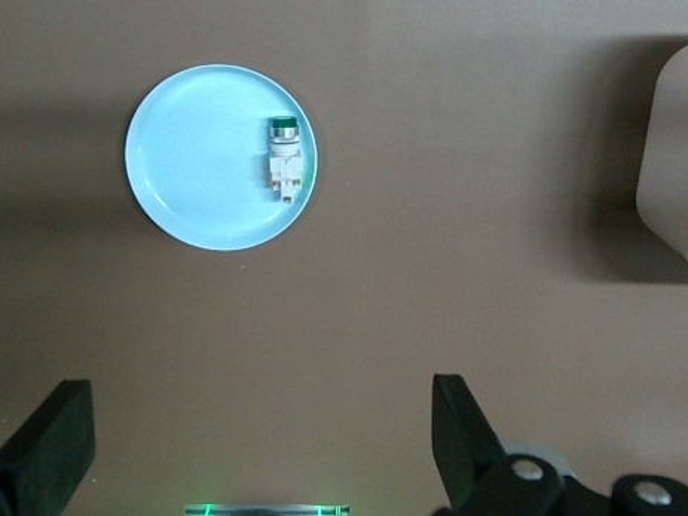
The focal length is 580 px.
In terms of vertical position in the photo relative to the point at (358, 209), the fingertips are further down.
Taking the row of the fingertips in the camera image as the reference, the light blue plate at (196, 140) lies above it.
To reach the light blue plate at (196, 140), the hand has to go left.
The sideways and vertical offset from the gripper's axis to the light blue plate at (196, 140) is 3.7 in left and 2.3 in up.
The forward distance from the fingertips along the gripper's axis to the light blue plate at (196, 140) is 16.1 in.
